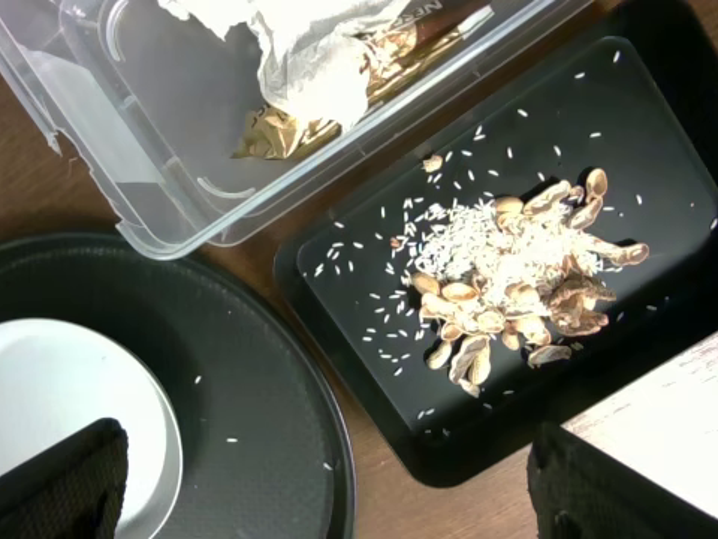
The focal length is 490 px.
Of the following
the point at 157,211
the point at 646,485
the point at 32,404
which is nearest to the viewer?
the point at 646,485

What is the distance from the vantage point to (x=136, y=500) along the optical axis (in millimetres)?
341

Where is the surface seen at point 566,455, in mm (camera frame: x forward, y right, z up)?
(83, 34, -31)

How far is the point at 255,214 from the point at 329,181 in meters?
0.053

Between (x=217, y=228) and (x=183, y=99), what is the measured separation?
134 mm

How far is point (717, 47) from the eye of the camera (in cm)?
30.6

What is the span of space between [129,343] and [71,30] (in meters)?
0.208

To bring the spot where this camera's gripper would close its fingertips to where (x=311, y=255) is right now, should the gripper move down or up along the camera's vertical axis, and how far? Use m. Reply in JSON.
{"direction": "up", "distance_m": 0.044}

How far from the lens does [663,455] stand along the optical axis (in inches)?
13.64

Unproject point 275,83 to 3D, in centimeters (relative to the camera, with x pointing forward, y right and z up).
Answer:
(28.0, -4.9, 10.9)

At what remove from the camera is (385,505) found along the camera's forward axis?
0.350m

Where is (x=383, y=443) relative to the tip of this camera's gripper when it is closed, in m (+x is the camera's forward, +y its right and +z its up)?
(0.248, 0.024, -0.088)

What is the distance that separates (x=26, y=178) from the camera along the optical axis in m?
0.316

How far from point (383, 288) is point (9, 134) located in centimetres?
27.6

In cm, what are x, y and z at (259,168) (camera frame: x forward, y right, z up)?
(31.1, -6.5, 6.6)

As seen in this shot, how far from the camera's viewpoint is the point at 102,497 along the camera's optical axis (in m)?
0.082

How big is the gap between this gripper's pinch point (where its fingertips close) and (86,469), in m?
0.042

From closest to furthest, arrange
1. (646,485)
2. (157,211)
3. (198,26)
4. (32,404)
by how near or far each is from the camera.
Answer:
(646,485)
(157,211)
(198,26)
(32,404)

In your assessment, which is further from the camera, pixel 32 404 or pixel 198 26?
pixel 32 404

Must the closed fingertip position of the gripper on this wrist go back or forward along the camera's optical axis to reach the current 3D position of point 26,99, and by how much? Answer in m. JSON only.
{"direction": "forward", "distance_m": 0.117}

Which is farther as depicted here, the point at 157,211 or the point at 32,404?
the point at 32,404

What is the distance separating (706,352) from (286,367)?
28.0 cm

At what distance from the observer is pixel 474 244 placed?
0.320 metres

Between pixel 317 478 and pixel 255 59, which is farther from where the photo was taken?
pixel 317 478

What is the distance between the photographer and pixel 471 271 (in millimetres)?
321

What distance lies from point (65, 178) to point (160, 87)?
0.302 ft

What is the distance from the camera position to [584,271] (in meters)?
0.320
